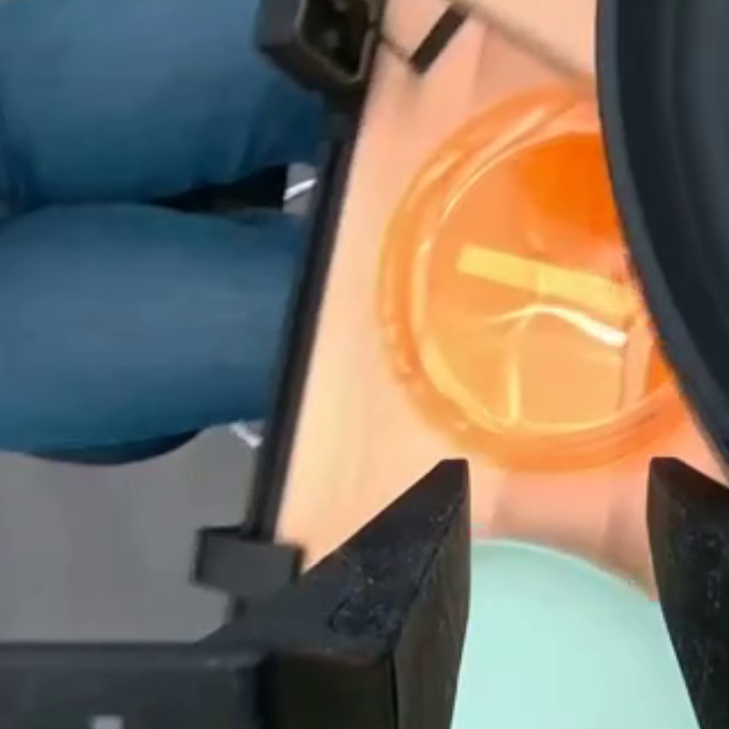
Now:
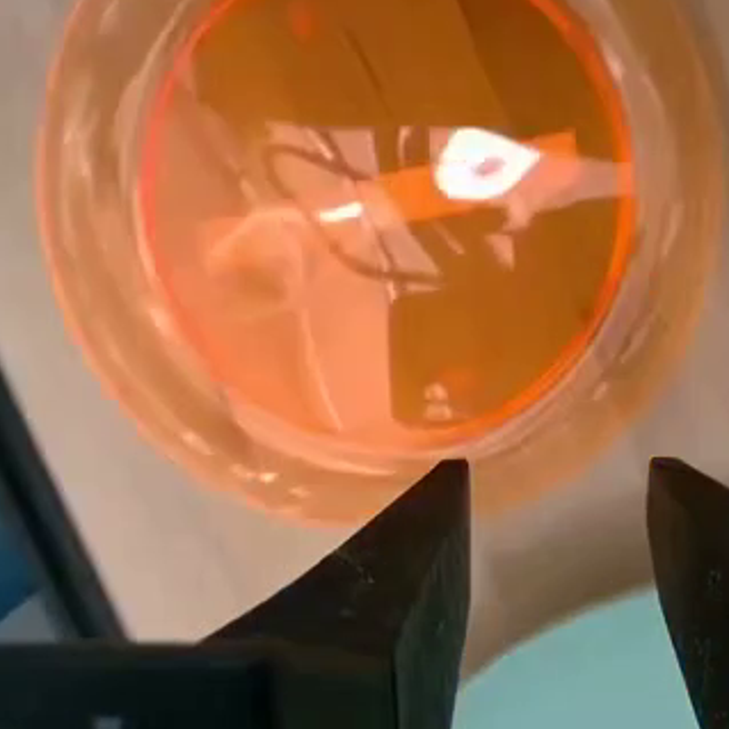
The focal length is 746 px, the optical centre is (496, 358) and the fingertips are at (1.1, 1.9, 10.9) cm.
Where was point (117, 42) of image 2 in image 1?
[475, 146]
